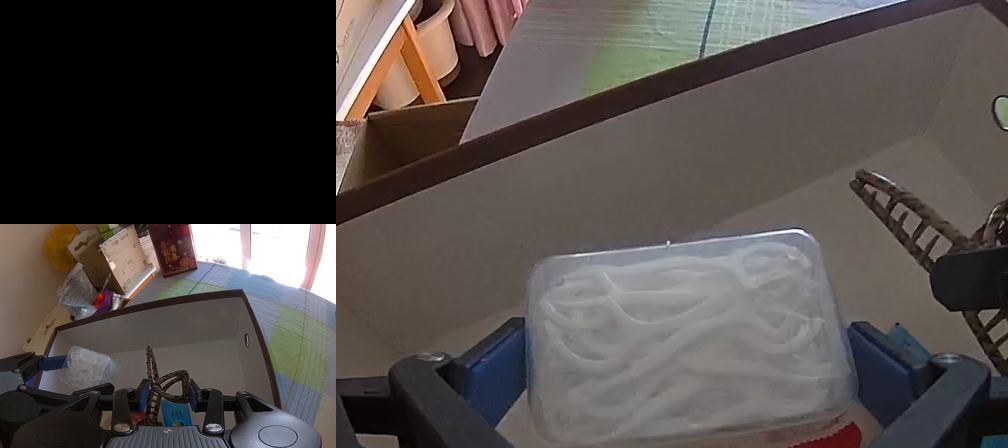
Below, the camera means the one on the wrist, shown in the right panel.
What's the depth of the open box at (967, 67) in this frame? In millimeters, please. Approximately 283 mm.
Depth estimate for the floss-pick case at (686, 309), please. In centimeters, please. Approximately 14.2 cm.
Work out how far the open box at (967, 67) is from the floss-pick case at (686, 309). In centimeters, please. Approximately 23.2 cm.
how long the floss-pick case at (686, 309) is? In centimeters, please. Approximately 8.0 cm.
